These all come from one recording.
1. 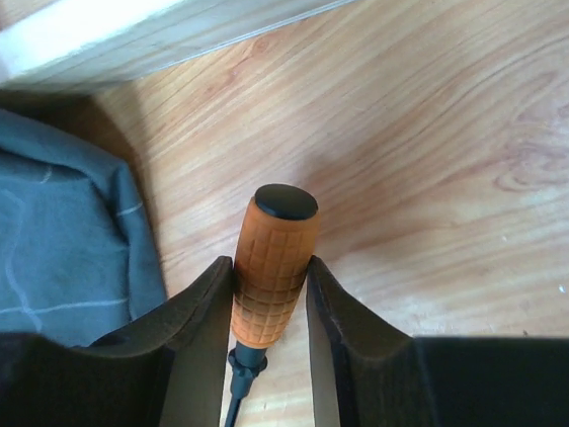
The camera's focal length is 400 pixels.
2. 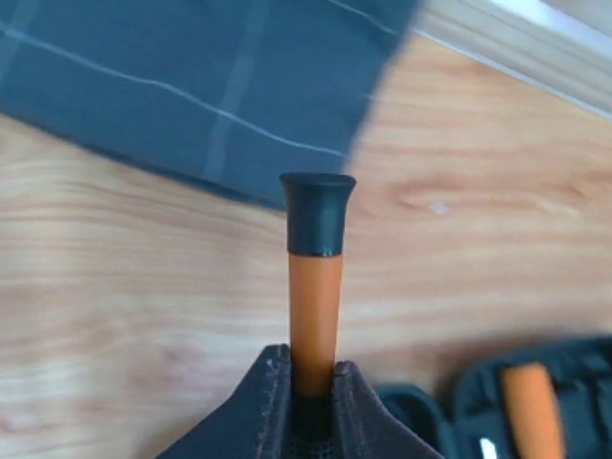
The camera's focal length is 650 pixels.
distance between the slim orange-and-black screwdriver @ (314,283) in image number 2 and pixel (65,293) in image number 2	19.7 cm.
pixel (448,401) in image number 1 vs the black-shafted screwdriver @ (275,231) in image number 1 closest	Pixel (448,401) in image number 1.
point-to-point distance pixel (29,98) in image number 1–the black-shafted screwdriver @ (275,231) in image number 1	12.8 cm.
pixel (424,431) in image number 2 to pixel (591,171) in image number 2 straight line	22.9 cm.
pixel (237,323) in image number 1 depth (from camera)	15.1 cm.
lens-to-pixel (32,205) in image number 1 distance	19.7 cm.
